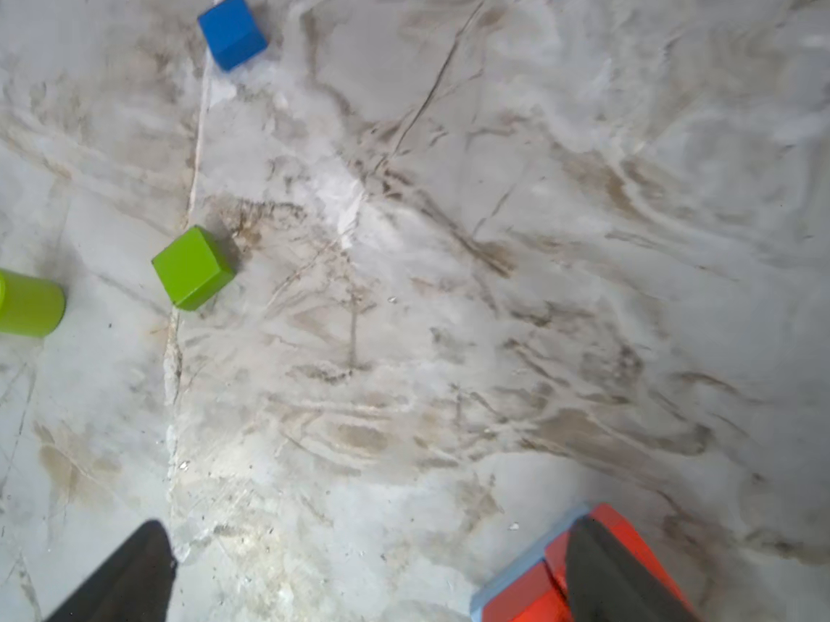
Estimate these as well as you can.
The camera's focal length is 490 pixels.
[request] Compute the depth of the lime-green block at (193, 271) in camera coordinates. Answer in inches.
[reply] Roughly 10 inches from the viewpoint.
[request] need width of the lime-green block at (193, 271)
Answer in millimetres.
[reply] Probably around 34 millimetres.
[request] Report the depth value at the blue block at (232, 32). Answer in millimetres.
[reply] I'd estimate 272 millimetres.
